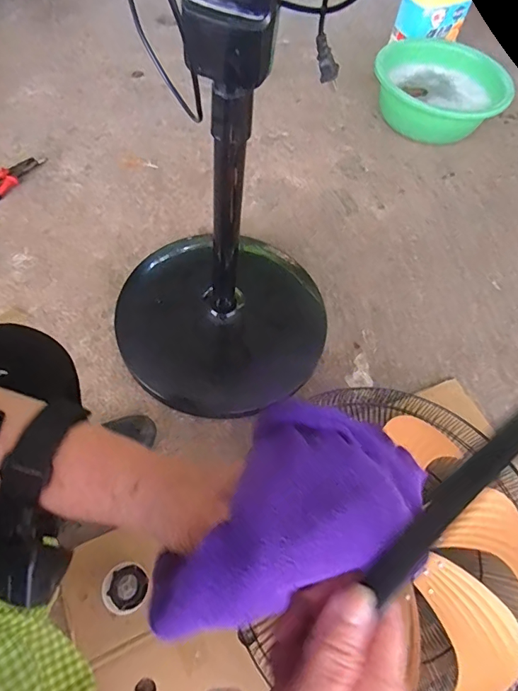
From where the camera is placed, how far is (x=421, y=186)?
1.161 meters

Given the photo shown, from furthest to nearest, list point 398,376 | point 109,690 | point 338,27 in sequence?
point 338,27 > point 398,376 > point 109,690

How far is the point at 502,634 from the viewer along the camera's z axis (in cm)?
62.1

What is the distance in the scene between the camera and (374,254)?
40.78 inches

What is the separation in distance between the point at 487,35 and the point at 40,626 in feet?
6.581

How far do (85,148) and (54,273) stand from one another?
430mm

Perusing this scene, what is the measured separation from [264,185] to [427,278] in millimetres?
471

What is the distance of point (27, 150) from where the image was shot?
113.1 cm

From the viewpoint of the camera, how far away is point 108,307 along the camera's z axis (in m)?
0.892

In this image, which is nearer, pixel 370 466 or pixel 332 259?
pixel 370 466

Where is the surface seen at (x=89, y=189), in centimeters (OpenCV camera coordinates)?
(-43.2, -39.7, 108.0)

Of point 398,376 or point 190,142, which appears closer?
point 398,376

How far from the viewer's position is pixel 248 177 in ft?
3.671

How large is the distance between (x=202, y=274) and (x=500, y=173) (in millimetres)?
905

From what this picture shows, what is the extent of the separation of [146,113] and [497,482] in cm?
129.7

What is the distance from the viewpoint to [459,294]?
3.248 feet

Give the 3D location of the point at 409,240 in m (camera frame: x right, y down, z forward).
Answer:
(0.370, -0.259, 1.062)

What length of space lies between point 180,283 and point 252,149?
450 mm

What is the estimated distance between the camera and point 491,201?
1162mm

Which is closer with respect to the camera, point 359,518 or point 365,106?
point 359,518

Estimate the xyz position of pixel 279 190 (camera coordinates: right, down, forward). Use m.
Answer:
(0.054, -0.403, 1.110)

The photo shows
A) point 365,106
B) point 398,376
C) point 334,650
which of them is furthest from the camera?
point 365,106

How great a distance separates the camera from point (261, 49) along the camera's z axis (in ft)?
1.304
